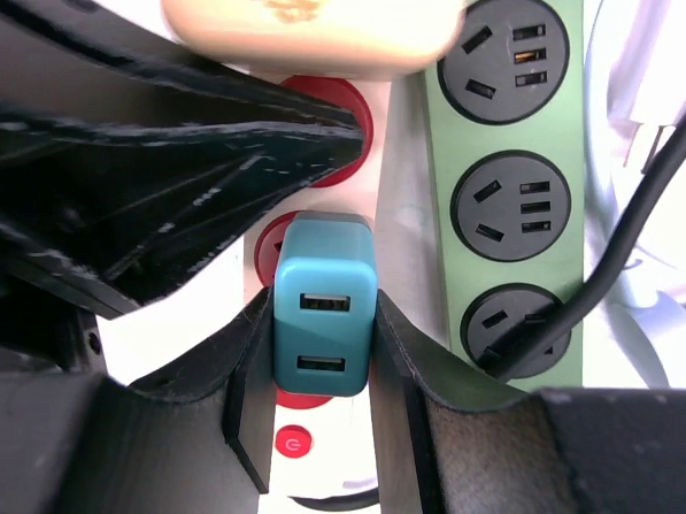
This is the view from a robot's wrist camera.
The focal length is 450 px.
Q1. To make more packing room between the gripper and the green power strip, which direction should the green power strip be pushed, as seen from the camera, right or left?
A) right
B) left
A1. A) right

Q2. If the gripper sweeps from the far left of the camera view to the far right, does it pass the green power strip after or before passing its current position?
A) before
B) after
A2. B) after

Q3. Picture a shutter sliding down over the image from the top. Which gets covered first: the green power strip or the teal plug?
A) the teal plug
B) the green power strip
A3. B) the green power strip

Q4. If you read the image row by row starting at the bottom edge, which of the green power strip or the teal plug comes up first?
A) the green power strip
B) the teal plug
A4. B) the teal plug

